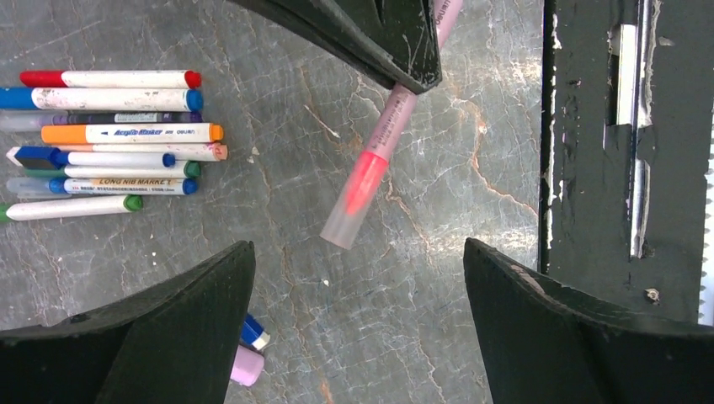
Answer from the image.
| fingertip closer (the lilac-pink cap at column 248, row 362 or the red cap at column 33, row 77) | The lilac-pink cap |
| lateral gap from the fingertips to the short blue plastic cap at column 189, row 183 | Left 12.1 cm |
| the short blue plastic cap at column 189, row 183 ahead of fingertips along the approach axis | 9.6 cm |
